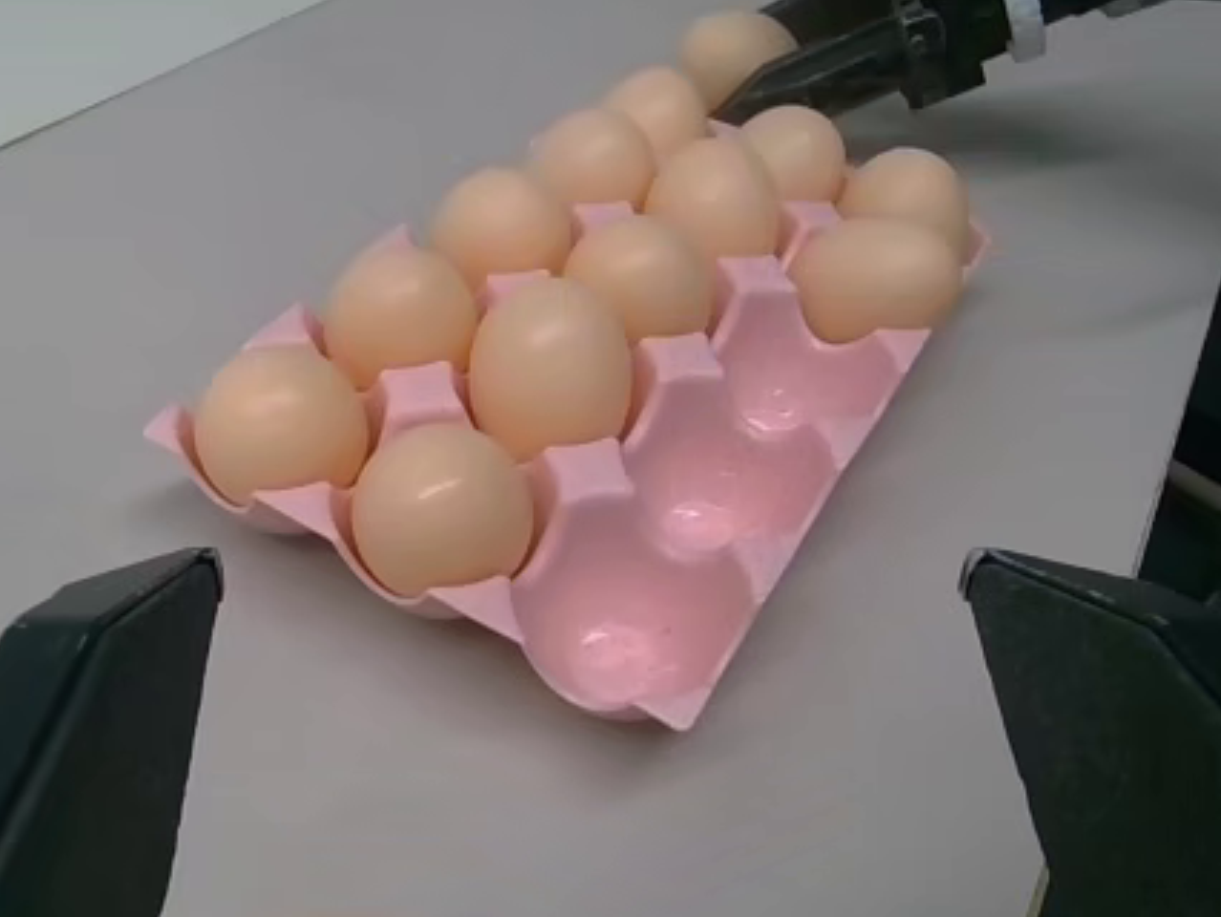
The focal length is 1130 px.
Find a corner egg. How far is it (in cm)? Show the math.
Location: (548, 365)
Edge pixels: (468, 386), (626, 344)
Size in pixels = √((626 - 468)² + (386 - 344)²) = 163 px
Real size ≈ 3.7 cm
Depth = focal length · real size / size in pixels = 1130 · 3.7 / 163 = 25.7 cm
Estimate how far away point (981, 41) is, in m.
0.369
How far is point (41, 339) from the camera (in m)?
0.306
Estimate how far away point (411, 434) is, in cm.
23.2
